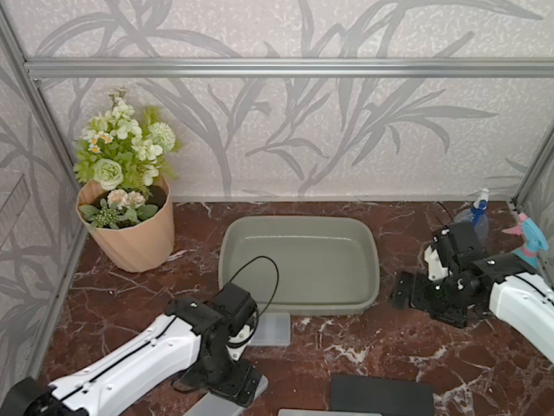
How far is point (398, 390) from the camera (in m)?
0.900
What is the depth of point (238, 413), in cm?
86.3
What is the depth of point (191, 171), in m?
1.204
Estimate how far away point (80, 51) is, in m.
0.949
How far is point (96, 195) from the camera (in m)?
1.049
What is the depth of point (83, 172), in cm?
86.7
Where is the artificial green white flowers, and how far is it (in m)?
(121, 154), 0.919 m
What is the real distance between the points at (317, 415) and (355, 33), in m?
0.758
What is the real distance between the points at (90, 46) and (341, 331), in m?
0.797
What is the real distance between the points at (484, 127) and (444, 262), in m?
0.550
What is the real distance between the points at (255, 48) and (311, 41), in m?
0.117
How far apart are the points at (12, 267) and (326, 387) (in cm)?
70.1
